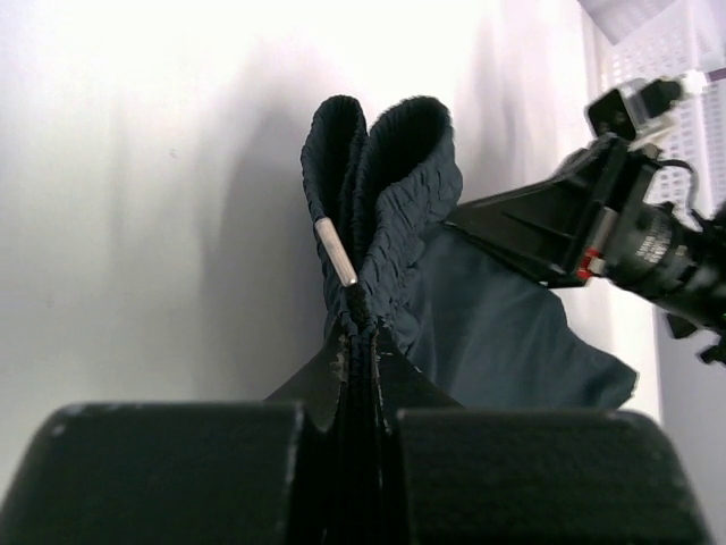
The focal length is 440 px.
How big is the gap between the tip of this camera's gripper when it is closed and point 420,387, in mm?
61

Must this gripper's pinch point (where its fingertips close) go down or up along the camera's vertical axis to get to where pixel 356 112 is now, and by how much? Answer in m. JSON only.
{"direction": "up", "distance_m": 0.078}

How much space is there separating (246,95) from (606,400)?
0.344 m

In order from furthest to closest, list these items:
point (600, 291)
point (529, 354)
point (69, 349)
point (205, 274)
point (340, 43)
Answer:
point (600, 291)
point (529, 354)
point (340, 43)
point (205, 274)
point (69, 349)

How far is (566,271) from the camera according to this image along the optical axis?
11.01 inches

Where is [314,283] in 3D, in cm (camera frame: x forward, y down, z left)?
(22.4, 0.5, 2.4)

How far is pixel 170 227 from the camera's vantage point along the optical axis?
0.177 metres

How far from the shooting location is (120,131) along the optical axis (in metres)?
0.168

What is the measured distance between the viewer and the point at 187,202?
183mm

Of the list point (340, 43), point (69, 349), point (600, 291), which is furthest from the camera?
point (600, 291)

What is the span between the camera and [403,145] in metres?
0.181

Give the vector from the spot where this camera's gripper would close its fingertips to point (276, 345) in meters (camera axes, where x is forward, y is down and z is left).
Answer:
(0.056, 0.016, 0.038)

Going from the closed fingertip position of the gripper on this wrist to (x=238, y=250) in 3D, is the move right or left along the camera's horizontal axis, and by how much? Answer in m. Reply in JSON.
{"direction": "left", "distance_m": 0.053}

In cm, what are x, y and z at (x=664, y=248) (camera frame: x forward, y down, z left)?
(28.3, -1.6, -19.5)

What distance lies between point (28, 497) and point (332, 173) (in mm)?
145

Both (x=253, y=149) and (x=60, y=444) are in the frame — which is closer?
(x=60, y=444)

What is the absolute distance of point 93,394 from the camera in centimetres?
15.4

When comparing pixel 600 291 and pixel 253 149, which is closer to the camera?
pixel 253 149

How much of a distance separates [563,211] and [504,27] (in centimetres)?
21.1

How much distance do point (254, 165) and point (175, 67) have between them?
5.0cm

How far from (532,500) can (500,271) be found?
292mm

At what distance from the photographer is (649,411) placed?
59.6cm

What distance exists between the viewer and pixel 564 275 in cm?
28.3

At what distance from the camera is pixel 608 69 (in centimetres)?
57.4

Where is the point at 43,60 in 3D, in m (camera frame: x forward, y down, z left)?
(0.153, -0.073, 0.111)

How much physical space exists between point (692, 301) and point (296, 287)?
26.6 cm

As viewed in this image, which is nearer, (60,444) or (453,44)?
(60,444)
